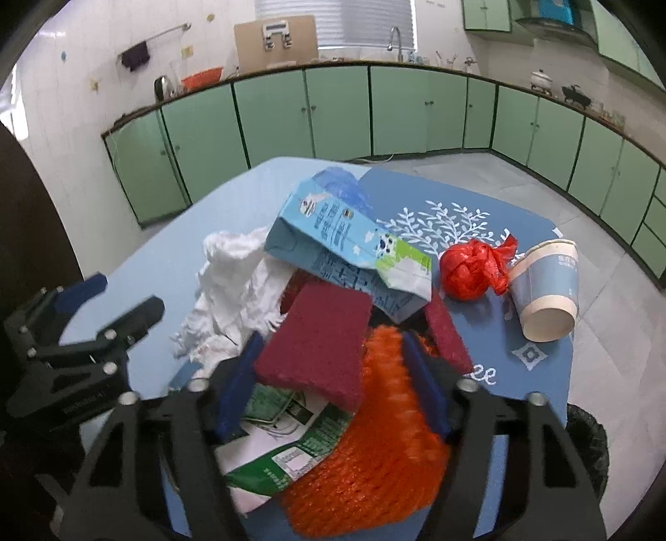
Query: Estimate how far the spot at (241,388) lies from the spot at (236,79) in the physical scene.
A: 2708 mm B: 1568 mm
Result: B
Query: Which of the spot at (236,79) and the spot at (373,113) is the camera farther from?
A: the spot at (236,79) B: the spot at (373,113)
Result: B
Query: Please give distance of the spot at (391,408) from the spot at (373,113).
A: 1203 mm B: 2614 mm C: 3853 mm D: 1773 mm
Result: D
